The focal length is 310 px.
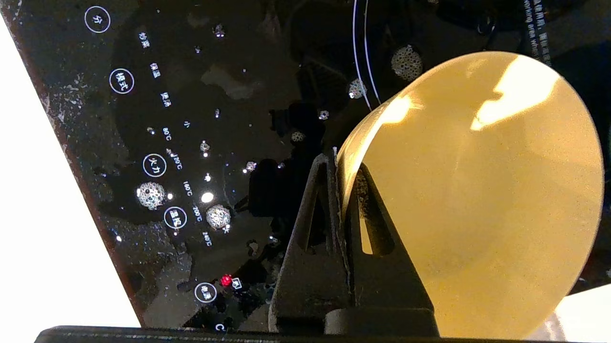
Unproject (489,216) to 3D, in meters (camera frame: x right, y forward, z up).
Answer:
(0.099, 0.166, -0.022)

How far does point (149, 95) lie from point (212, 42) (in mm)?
43

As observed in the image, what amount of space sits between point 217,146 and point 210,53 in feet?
0.15

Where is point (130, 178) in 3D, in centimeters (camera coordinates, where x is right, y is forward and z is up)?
(-9.6, 17.0, -0.2)

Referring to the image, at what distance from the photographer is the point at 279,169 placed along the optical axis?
0.17m

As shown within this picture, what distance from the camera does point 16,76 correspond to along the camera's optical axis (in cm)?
16.4

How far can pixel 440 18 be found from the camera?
0.16 meters

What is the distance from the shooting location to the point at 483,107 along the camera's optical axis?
0.504ft

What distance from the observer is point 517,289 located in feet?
0.48

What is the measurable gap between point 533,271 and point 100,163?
234 millimetres

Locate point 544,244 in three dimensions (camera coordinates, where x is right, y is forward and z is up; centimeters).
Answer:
(11.6, 14.8, -3.3)

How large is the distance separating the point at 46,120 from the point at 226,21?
0.382 feet

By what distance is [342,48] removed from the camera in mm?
160

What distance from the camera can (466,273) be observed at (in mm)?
161

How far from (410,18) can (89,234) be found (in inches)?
8.48

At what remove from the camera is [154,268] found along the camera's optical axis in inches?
7.20

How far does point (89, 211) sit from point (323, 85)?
15.3 centimetres

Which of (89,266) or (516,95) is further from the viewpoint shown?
(89,266)

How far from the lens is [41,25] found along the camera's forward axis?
0.17 m
